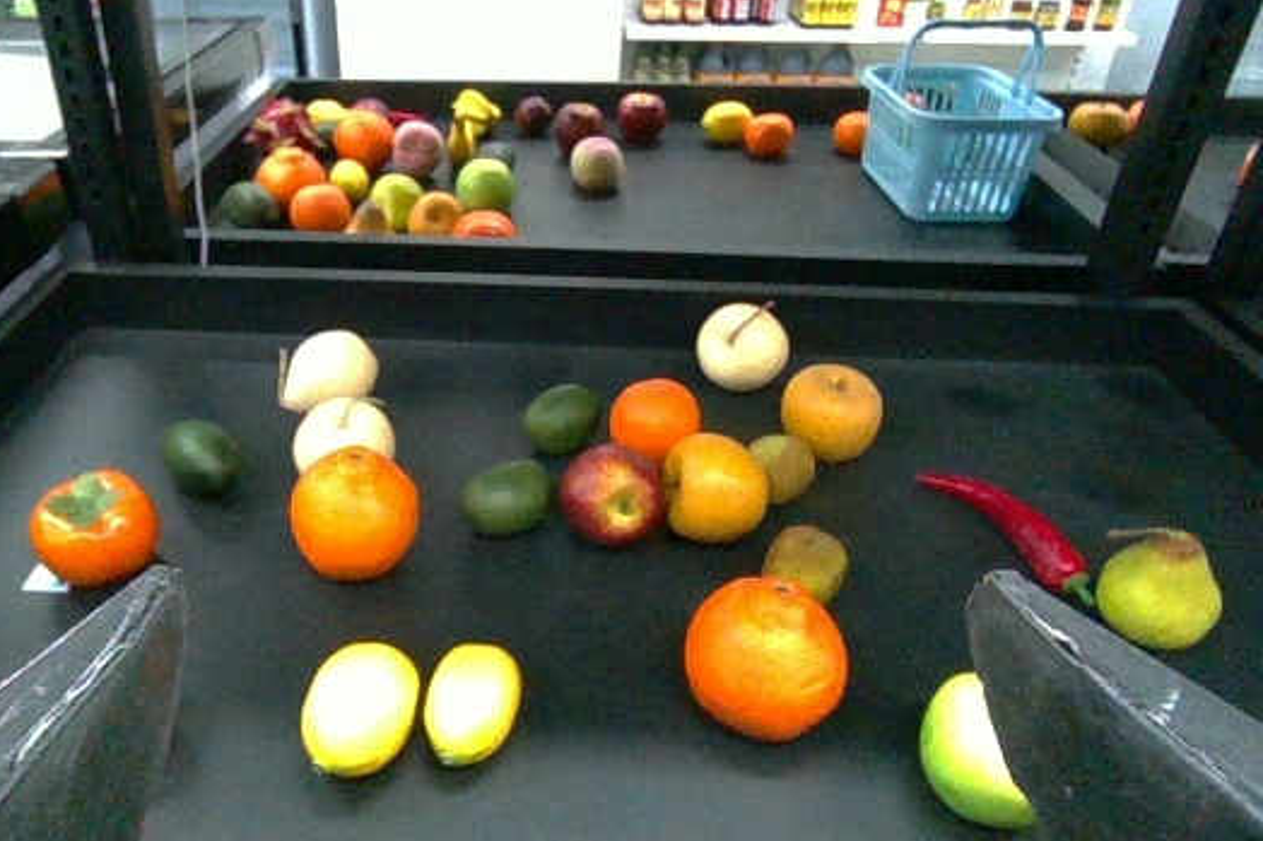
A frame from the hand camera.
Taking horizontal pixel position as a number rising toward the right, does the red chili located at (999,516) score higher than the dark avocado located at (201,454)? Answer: Yes.
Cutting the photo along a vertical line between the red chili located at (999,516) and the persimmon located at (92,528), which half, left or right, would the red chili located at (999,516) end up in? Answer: Right.
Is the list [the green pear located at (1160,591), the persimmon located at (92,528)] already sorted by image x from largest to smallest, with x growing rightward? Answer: Yes.
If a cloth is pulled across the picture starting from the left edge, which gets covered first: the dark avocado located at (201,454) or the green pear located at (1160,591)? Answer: The dark avocado.
